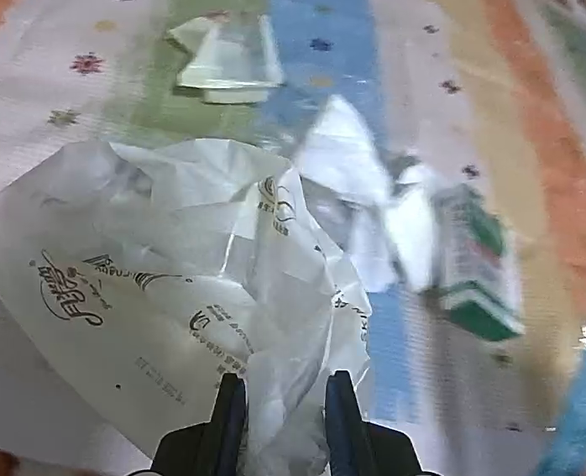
**Question:** If I drew a straight line from the point at (291,337) to the point at (525,431), how long would it be, in inches? Return JSON.
**Answer:** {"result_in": 10.7}

**Question:** how far away is the point at (120,18) from the camera in this shot
Use inches. Return JSON.
**Answer:** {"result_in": 15.5}

**Question:** Estimate how far the point at (562,204) lies from the point at (100,79) in the physical scene. Use inches. Return JSON.
**Answer:** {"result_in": 17.9}

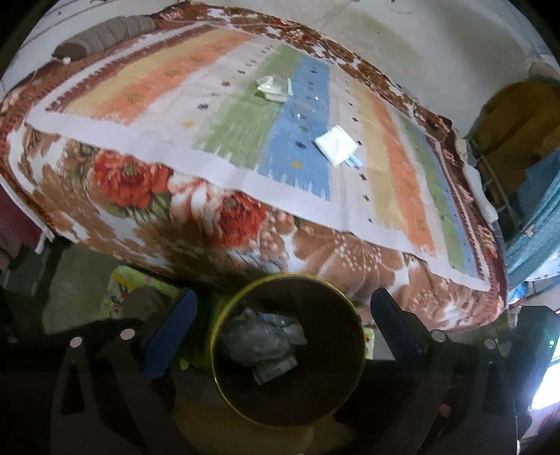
**Question:** If I drew a straight line from the point at (124,156) to the point at (248,219), how long would it be, in inches? Return JSON.
**Answer:** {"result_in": 7.7}

**Question:** how far away is the point at (313,115) from the camera in this shot
Use inches. Return JSON.
**Answer:** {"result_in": 17.4}

**Question:** Estimate how far the point at (135,250) lies from the point at (157,220) in the physical scene. Use inches. Return JSON.
**Answer:** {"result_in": 7.7}

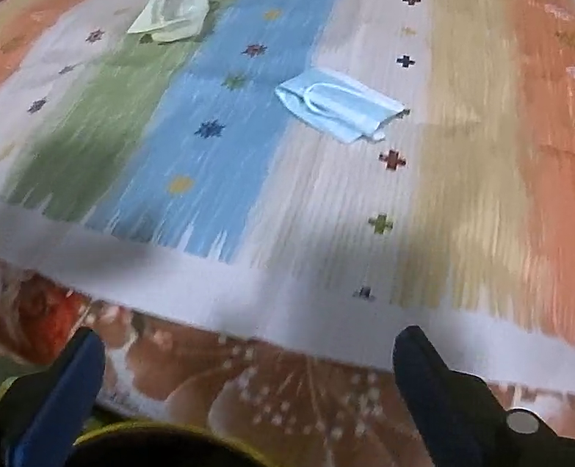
**Question:** If I drew a straight line from the point at (344,384) to the point at (253,451), how long would it be, in inches? Return JSON.
**Answer:** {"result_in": 3.1}

**Question:** how far away is the point at (202,156) from the camera in this shot
Use inches. Return JSON.
**Answer:** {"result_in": 13.0}

**Question:** Estimate how far the point at (247,374) lies from the point at (202,156) in the physical scene. Use inches. Return JSON.
**Answer:** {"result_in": 6.5}

